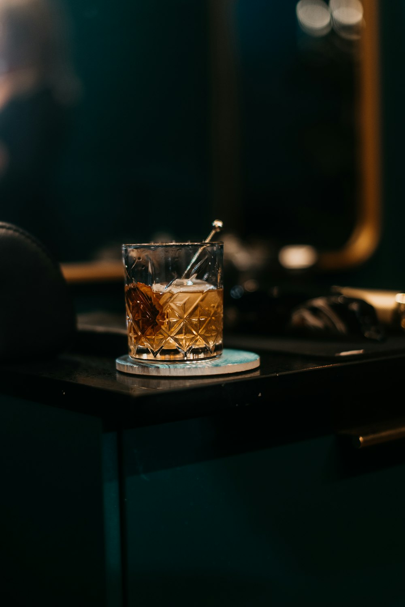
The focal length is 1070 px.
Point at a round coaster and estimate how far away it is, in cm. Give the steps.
Pixel: (192, 366)
Endpoints: (116, 368), (258, 361)
Span in pixels = √((258 - 116)² + (368 - 361)²) = 142 px
Physical span ≈ 10.6 cm
Distance = focal length · physical span / span in pixels = 1070 · 10.6 / 142 = 79.9 cm
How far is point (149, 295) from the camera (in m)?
0.82
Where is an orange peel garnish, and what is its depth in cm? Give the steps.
Pixel: (144, 307)
Endpoints: (132, 282), (156, 332)
Span in pixels = √((156 - 132)² + (332 - 282)²) = 55 px
Physical span ≈ 4.2 cm
Distance = focal length · physical span / span in pixels = 1070 · 4.2 / 55 = 81.7 cm
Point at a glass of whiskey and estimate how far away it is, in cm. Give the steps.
Pixel: (174, 301)
Endpoints: (173, 243), (175, 361)
Span in pixels = √((175 - 173)² + (361 - 243)²) = 118 px
Physical span ≈ 9.1 cm
Distance = focal length · physical span / span in pixels = 1070 · 9.1 / 118 = 82.5 cm
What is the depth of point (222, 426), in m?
0.80
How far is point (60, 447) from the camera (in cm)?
78.9
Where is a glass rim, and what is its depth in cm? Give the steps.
Pixel: (171, 244)
Endpoints: (121, 245), (222, 243)
Span in pixels = √((222 - 121)² + (245 - 243)²) = 101 px
Physical span ≈ 7.8 cm
Distance = focal length · physical span / span in pixels = 1070 · 7.8 / 101 = 82.6 cm
